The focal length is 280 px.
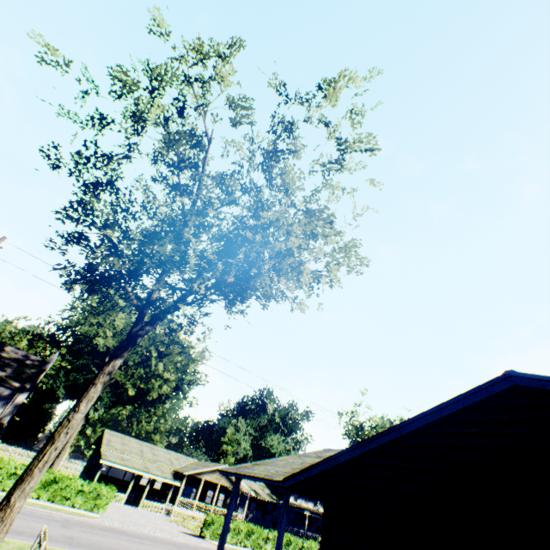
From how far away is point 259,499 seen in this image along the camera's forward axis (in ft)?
153

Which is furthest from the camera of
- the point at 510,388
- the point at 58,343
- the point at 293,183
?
the point at 58,343

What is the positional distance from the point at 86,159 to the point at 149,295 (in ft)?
16.5

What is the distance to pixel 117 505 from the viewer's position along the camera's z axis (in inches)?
1182

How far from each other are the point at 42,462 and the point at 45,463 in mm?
94

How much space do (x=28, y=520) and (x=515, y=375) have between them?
25.0 meters

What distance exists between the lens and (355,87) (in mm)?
10672

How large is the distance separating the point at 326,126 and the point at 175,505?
43739 millimetres

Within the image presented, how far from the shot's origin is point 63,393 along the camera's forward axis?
53.8m

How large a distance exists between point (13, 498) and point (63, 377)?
56.8 metres

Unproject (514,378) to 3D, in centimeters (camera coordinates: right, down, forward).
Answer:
(440, 190, 506)

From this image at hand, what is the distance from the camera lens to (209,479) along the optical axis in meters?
37.2

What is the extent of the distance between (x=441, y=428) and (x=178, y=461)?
47449 millimetres

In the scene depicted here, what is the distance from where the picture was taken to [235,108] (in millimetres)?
12633

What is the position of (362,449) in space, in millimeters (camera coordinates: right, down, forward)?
(2127, 4244, 6707)

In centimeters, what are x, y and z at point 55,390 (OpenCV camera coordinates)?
(-4344, 2287, 5441)

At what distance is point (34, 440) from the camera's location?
70.7 meters

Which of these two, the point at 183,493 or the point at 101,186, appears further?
the point at 183,493

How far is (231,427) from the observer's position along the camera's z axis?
6544cm

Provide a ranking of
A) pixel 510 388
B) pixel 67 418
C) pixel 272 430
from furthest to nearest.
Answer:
pixel 272 430 > pixel 67 418 > pixel 510 388

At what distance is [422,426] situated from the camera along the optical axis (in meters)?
5.93

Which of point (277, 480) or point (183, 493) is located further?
point (183, 493)
